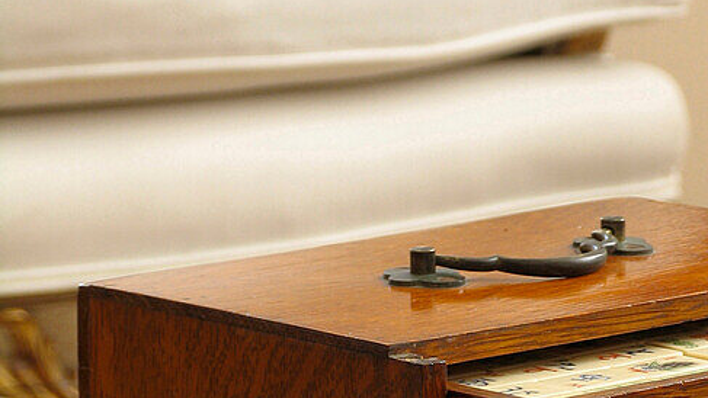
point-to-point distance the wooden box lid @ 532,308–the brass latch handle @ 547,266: 47 mm.
